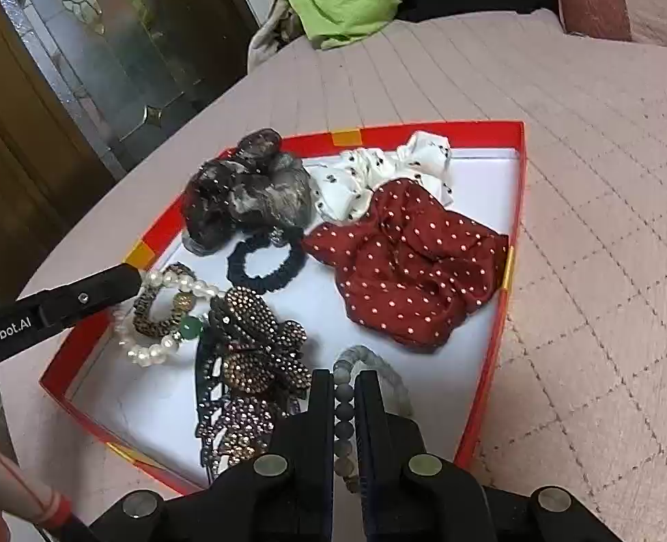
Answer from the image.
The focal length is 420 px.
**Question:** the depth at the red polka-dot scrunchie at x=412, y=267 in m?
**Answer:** 0.189 metres

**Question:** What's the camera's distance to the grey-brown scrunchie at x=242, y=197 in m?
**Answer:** 0.263 metres

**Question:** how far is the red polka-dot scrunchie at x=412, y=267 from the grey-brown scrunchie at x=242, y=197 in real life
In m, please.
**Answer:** 0.129 metres

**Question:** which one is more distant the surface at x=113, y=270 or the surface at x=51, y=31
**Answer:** the surface at x=51, y=31

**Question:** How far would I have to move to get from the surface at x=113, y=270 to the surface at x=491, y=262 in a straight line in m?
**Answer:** 0.186 metres

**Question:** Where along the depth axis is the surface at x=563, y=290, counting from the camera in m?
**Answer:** 0.183 metres

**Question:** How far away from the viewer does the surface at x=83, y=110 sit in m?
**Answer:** 0.791 metres

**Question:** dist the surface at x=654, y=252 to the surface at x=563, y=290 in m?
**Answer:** 0.060 metres

